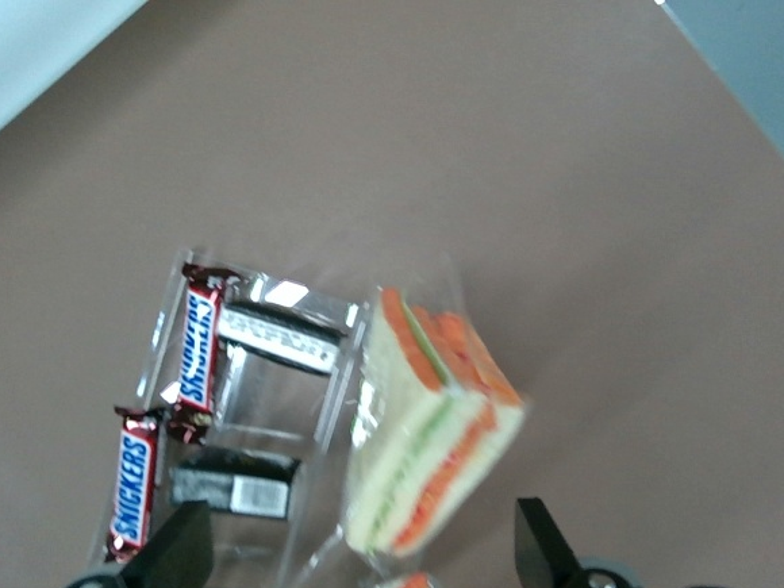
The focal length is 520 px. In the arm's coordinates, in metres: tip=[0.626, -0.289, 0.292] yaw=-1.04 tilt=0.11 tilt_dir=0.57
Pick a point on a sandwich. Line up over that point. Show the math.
Sandwich: pixel (429, 426)
Where the gripper would land: (381, 438)
Offset right in the picture ≈ 0.021 m
Offset up in the picture ≈ 0.010 m
Picture right, in the arm's axes = (cos(yaw), sin(yaw)) = (cos(-1.04), sin(-1.04)) = (0.506, -0.862)
Picture up, in the arm's axes = (-sin(yaw), cos(yaw)) = (0.862, 0.506)
Move = offset right × picture right + offset up × picture up = 0.021 × (0.506, -0.862) + 0.010 × (0.862, 0.506) = (0.019, -0.013) m
Goal = tip + move = (0.626, -0.289) + (0.019, -0.013) = (0.645, -0.302) m
Length of the move = √(0.019² + (-0.013)²) = 0.023 m
Lined up already (within 0.02 m)? 0.023 ≥ 0.02, so no
